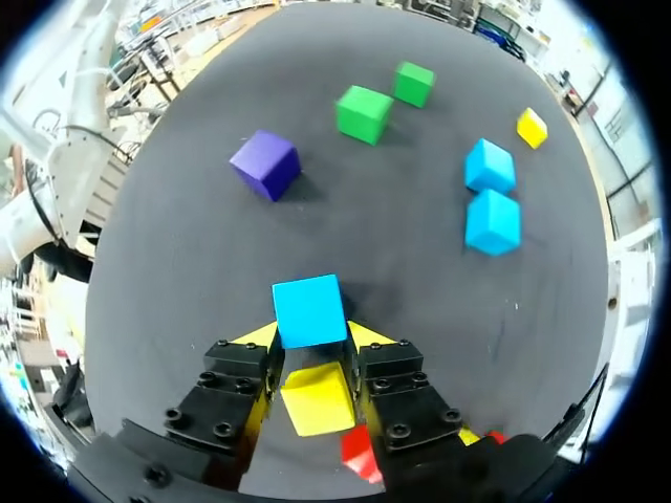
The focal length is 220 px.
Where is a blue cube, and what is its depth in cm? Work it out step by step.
Pixel: (308, 304)
Endpoints: (276, 318), (342, 306)
Size in pixels = sqrt((342 - 276)^2 + (318 - 306)^2) = 67 px
Actual size: about 2.9 cm
Depth = focal length * actual size / size in pixels = 220 * 2.9 / 67 = 9.5 cm
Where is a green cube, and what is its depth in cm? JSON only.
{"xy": [362, 109], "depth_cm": 12.5}
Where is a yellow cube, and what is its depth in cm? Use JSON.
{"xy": [316, 393], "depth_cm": 8.5}
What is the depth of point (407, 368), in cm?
6.2
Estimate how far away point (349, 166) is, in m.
0.146
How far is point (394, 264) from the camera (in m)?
0.127
